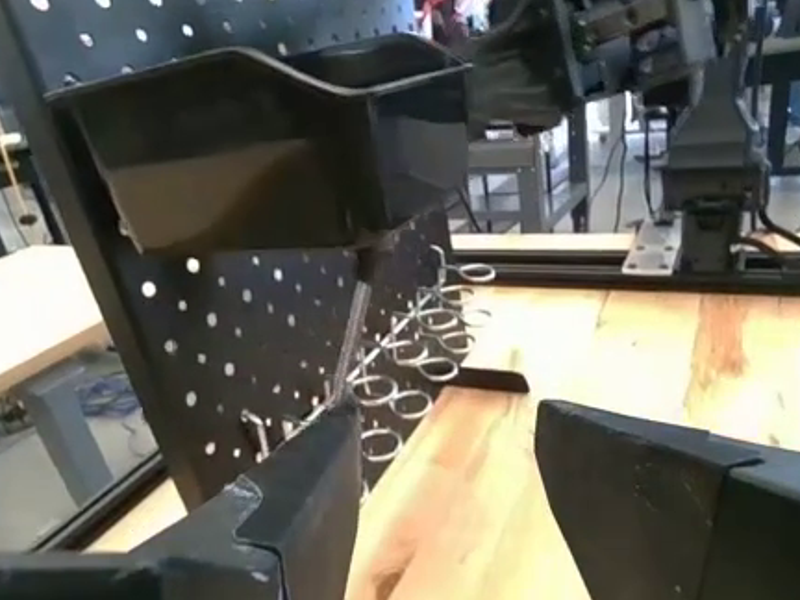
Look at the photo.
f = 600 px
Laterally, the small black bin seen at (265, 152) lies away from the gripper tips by 4.4 cm to the left.
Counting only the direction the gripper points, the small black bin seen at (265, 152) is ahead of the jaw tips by 6.2 cm.
